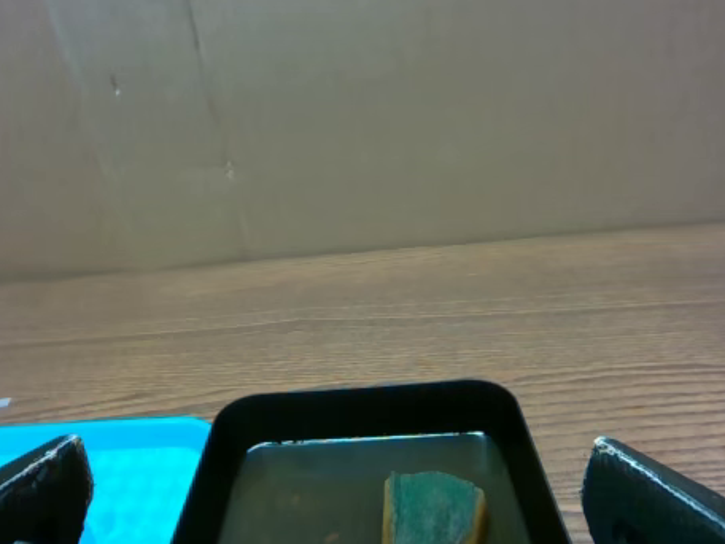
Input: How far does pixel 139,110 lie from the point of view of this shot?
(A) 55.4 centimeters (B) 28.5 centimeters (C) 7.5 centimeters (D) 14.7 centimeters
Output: (A) 55.4 centimeters
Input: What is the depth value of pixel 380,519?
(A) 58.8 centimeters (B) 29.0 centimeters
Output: (B) 29.0 centimeters
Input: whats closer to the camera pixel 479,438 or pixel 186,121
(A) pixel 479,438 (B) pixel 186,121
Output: (A) pixel 479,438
